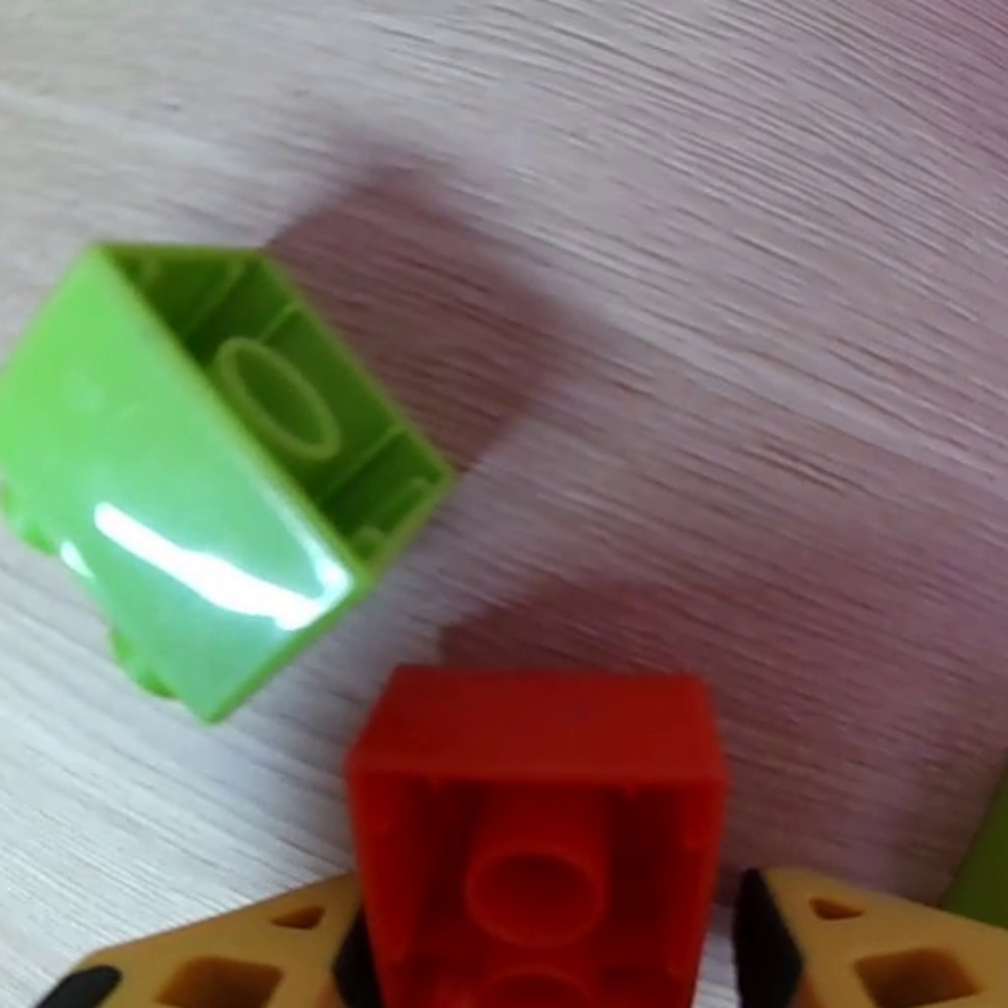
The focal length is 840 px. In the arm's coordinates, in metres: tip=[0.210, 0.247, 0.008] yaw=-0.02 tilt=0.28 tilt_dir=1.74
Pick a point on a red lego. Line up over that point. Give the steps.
Red lego: at (534, 854)
Spot straight below the gripper: (575, 911)
Gap right in the image ≈ -0.003 m
Gap up in the image ≈ 0.023 m
Image right, in the arm's axes = (cos(yaw), sin(yaw)) = (cos(-0.02), sin(-0.02)) = (1.000, -0.020)
Image up, in the arm's axes = (-sin(yaw), cos(yaw)) = (0.020, 1.000)
Move = gap right × image right + gap up × image up = -0.003 × (1.000, -0.020) + 0.023 × (0.020, 1.000) = (-0.003, 0.023) m
Target = tip + move = (0.210, 0.247) + (-0.003, 0.023) = (0.207, 0.270) m
Distance to move = √((-0.003)² + 0.023²) = 0.023 m
Already lined up (within 0.02 m)? 0.023 ≥ 0.02, so no
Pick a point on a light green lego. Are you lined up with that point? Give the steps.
Light green lego: at (202, 469)
Spot straight below the gripper: (575, 911)
Gap right in the image ≈ -0.024 m
Gap up in the image ≈ 0.058 m
Image right, in the arm's axes = (cos(yaw), sin(yaw)) = (cos(-0.02), sin(-0.02)) = (1.000, -0.020)
Image up, in the arm's axes = (-sin(yaw), cos(yaw)) = (0.020, 1.000)
Move = gap right × image right + gap up × image up = -0.024 × (1.000, -0.020) + 0.058 × (0.020, 1.000) = (-0.023, 0.058) m
Target = tip + move = (0.210, 0.247) + (-0.023, 0.058) = (0.187, 0.305) m
Distance to move = √((-0.023)² + 0.058²) = 0.062 m
Lined up (within 0.02 m)? 0.062 ≥ 0.02, so no
